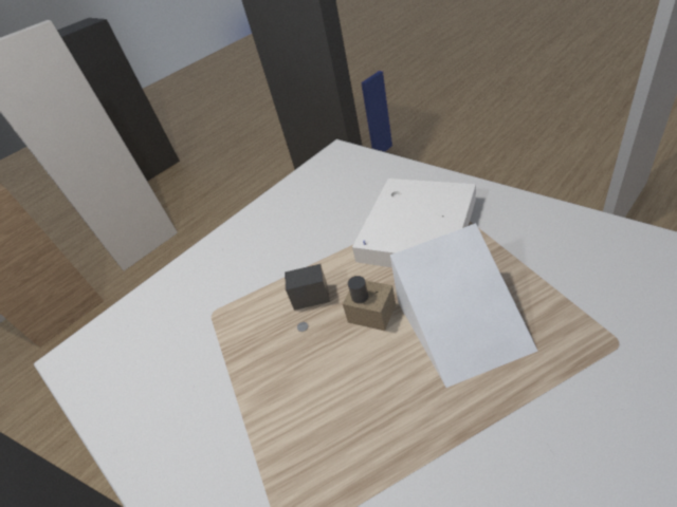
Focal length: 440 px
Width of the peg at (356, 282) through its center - 1 inch
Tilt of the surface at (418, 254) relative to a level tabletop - 33 degrees
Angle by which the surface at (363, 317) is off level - 90 degrees
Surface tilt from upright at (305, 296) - 0 degrees
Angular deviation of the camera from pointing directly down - 48 degrees
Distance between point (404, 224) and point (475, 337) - 10 inches
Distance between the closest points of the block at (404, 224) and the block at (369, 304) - 3 inches
